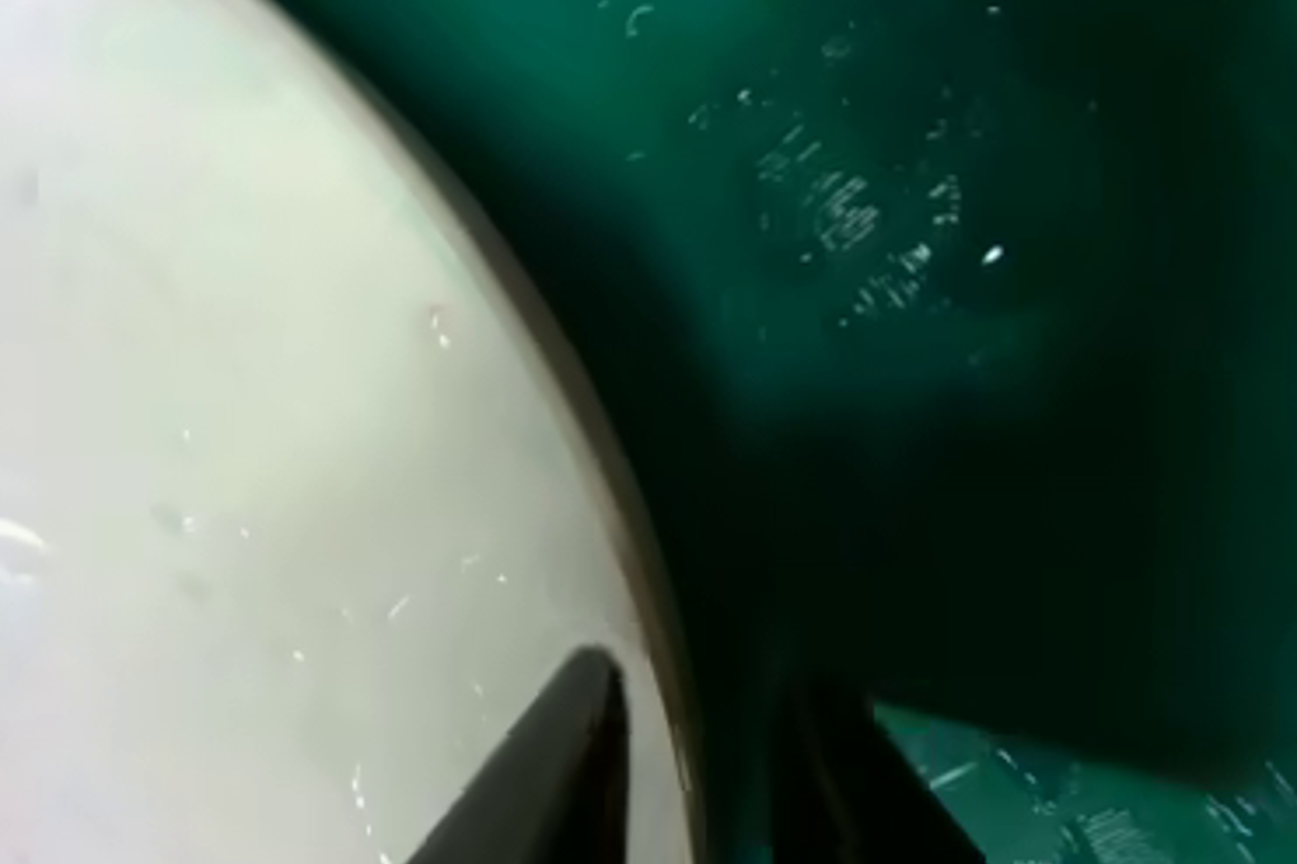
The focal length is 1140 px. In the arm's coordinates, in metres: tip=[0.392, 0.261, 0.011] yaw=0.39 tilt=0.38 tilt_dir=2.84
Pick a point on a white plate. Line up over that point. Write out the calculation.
White plate: pixel (12, 208)
Where the gripper would land: (737, 638)
Offset right in the picture ~ -0.078 m
Offset up in the picture ~ 0.039 m
Picture right, in the arm's axes = (cos(yaw), sin(yaw)) = (cos(0.39), sin(0.39)) = (0.925, 0.380)
Picture up, in the arm's axes = (-sin(yaw), cos(yaw)) = (-0.380, 0.925)
Move = offset right * picture right + offset up * picture up = -0.078 * (0.925, 0.380) + 0.039 * (-0.380, 0.925) = (-0.087, 0.006) m
Goal = tip + move = (0.392, 0.261) + (-0.087, 0.006) = (0.305, 0.267) m
Length of the move = sqrt((-0.087)**2 + 0.006**2) = 0.087 m
Lined up before the move (within 0.02 m)? 0.087 >= 0.02, so no
